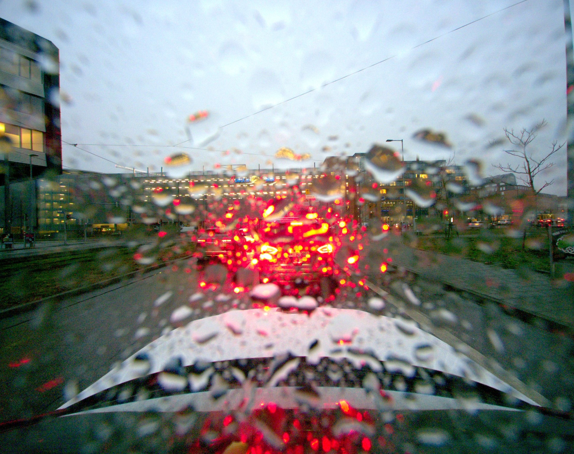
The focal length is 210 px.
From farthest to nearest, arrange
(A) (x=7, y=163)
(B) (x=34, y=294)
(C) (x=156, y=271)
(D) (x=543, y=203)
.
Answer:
(A) (x=7, y=163) → (C) (x=156, y=271) → (D) (x=543, y=203) → (B) (x=34, y=294)

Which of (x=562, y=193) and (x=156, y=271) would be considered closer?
(x=562, y=193)

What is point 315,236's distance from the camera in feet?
16.2

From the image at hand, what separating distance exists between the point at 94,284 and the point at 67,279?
1493 mm

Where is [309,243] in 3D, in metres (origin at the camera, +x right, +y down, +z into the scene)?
(0.43, 0.40, 4.86)

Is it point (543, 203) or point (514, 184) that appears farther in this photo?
point (514, 184)

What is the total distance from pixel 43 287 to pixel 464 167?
849 inches

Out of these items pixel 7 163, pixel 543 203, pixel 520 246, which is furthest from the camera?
pixel 7 163

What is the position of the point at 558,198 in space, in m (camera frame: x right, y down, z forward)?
(6.30, -0.63, 5.06)

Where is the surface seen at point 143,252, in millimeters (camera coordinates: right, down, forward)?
(-9408, 1658, 13693)

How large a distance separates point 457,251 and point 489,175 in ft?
11.6

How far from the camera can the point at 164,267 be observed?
8.44 metres

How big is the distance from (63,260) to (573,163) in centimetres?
1900

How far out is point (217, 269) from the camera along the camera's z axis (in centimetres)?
982

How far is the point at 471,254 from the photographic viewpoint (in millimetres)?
8475

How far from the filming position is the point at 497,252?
27.6 feet

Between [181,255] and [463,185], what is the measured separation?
1751cm

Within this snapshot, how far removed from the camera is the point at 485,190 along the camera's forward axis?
104 ft

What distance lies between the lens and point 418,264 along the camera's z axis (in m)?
7.60

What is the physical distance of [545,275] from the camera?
17.4ft

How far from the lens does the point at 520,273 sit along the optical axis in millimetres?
5659

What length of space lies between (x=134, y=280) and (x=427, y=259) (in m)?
10.2

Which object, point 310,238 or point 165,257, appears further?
point 165,257
